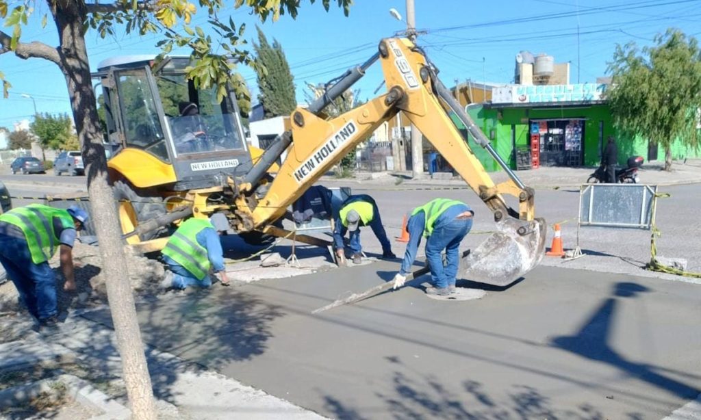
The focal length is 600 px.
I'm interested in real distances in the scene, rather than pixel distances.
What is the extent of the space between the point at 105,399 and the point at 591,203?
23.1 feet

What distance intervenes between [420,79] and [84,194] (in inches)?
311

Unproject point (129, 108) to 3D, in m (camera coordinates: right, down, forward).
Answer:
(-3.42, -1.57, 9.26)

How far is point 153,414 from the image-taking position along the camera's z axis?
146 inches

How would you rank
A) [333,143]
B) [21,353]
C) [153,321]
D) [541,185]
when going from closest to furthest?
1. [21,353]
2. [153,321]
3. [333,143]
4. [541,185]

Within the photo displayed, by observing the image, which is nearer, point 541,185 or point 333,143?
point 333,143

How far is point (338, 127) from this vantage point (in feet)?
25.5

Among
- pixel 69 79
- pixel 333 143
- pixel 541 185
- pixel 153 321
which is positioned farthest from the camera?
pixel 541 185

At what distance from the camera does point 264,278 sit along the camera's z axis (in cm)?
858

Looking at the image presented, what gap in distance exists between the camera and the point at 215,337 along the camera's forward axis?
6008mm

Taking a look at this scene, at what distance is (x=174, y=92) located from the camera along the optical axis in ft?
30.7

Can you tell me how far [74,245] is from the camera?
368 inches

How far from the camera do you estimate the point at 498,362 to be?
503cm

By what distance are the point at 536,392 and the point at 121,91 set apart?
7.48 metres

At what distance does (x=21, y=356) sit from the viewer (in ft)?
17.4

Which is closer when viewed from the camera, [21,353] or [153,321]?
[21,353]

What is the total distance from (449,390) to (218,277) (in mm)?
4657

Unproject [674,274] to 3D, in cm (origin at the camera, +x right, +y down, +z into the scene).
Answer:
(408, 81, 753)

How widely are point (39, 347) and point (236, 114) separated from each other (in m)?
5.10

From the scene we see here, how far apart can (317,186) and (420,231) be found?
11.3 ft

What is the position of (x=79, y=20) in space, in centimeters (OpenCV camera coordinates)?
(-150, -105, 331)

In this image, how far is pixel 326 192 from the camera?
31.9ft

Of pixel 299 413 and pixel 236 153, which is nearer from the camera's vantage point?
pixel 299 413
